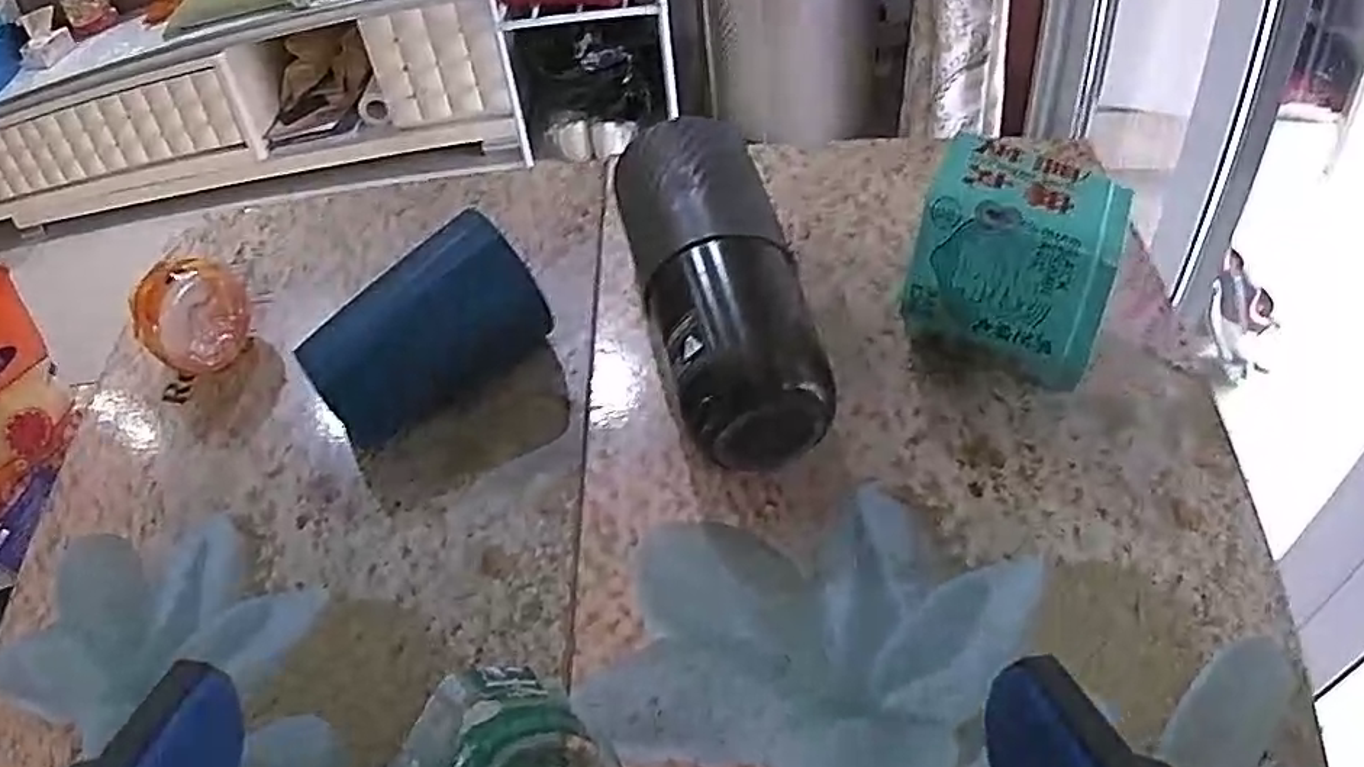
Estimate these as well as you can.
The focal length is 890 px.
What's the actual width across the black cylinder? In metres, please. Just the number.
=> 0.069
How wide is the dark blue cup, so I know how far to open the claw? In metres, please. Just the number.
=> 0.072
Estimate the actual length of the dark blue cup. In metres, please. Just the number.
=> 0.115
